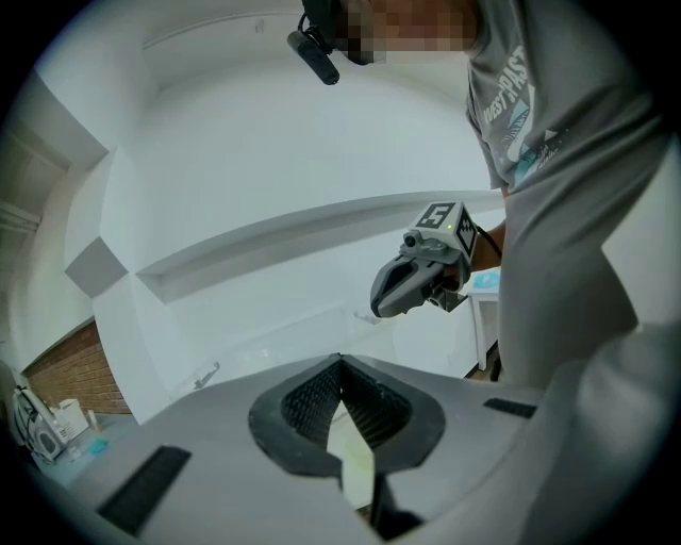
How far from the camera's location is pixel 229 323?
634 mm

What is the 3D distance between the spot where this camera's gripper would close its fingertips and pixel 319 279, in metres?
0.674

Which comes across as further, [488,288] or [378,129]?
[488,288]

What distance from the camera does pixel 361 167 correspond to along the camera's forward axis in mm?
667

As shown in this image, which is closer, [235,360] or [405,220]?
[235,360]

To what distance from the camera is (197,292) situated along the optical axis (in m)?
0.602

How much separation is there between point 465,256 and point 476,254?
0.257 ft

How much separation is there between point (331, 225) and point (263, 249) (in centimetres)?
35.7

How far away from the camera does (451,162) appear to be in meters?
0.876

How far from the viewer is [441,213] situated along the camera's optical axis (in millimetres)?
200

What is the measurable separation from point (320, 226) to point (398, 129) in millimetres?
772

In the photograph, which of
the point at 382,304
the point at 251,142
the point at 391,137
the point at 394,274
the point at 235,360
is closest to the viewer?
the point at 382,304

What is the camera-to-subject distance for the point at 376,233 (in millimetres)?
882

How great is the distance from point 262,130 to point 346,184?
45.7 cm

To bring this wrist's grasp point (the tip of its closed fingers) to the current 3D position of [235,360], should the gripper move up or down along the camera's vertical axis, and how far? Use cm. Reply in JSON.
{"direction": "down", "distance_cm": 35.7}

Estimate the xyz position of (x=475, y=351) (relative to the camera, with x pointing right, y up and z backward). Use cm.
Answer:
(107.5, -63.9, -98.6)

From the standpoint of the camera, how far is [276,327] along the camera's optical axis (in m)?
0.695

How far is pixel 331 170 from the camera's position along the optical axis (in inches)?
24.63

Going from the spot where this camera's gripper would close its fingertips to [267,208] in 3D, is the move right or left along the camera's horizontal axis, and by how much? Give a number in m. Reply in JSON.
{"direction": "left", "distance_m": 0.287}

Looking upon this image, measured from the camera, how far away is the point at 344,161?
64.1 centimetres

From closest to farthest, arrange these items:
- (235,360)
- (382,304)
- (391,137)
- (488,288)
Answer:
(382,304), (235,360), (391,137), (488,288)

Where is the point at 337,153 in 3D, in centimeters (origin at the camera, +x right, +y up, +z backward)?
(-1.3, 53.6, -63.0)

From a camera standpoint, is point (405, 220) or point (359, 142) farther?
point (405, 220)

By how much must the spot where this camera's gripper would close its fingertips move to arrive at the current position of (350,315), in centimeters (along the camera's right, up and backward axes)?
(4.1, -16.4, -67.4)

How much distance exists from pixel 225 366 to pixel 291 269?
512 millimetres

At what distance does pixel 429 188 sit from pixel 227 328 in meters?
1.286

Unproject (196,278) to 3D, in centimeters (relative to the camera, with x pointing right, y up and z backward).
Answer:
(-67.8, -2.9, -60.5)
